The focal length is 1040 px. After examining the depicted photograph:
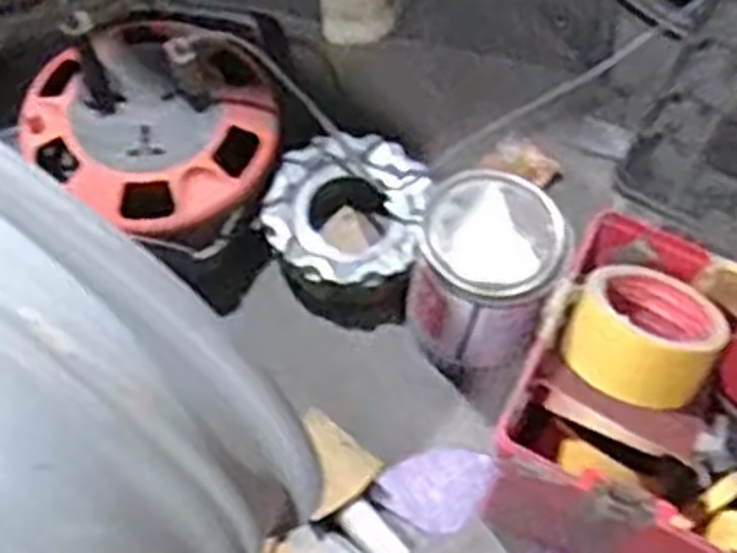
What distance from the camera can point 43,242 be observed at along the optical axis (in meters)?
0.389

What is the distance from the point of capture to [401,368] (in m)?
0.820

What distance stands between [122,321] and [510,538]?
0.434m

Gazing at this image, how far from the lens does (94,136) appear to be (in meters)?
0.799

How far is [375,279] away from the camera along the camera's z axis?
0.806 meters

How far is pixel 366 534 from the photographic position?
0.733 m

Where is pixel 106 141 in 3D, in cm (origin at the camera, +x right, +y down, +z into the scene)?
(-20.2, -10.1, 79.5)

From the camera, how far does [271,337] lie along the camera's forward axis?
820 mm

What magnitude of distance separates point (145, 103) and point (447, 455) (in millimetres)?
356

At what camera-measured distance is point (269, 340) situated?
0.820 m

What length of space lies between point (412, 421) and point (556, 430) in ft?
0.432

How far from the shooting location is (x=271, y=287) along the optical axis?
2.715 ft

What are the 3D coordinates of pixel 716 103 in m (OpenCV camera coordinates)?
(0.206, -0.101, 0.652)

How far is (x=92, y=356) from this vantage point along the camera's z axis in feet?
1.314

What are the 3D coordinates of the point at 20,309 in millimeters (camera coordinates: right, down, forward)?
(-130, 13, 380)

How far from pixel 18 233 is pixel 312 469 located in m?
0.188
